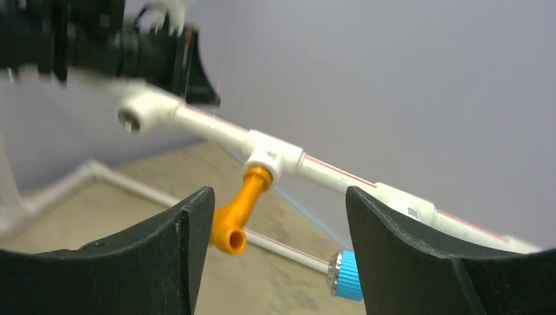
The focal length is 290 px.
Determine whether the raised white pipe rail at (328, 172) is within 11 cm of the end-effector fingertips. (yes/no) no
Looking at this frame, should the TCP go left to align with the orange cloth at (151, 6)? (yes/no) no orange cloth in this image
